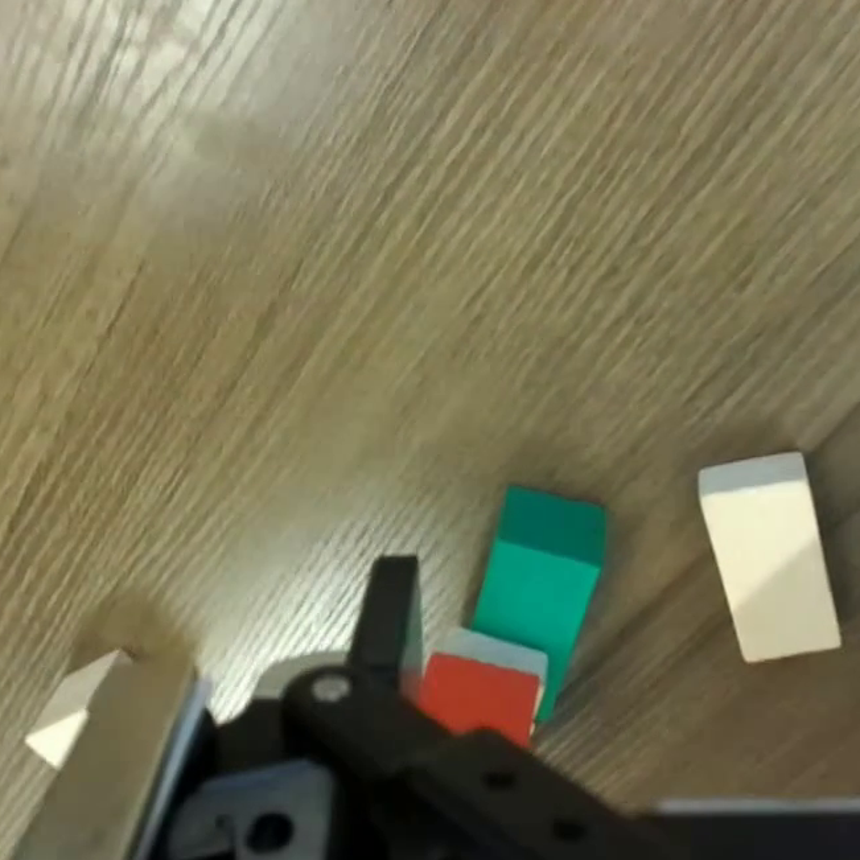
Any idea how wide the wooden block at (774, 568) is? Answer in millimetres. 29
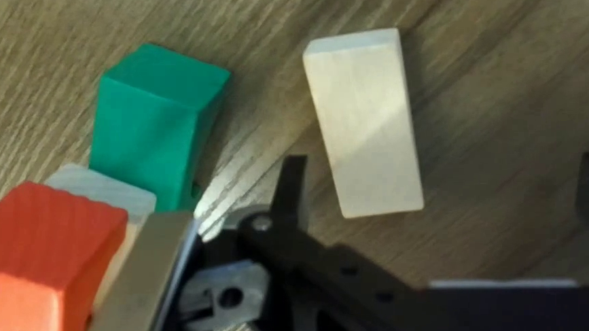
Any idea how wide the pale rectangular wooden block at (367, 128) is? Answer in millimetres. 28
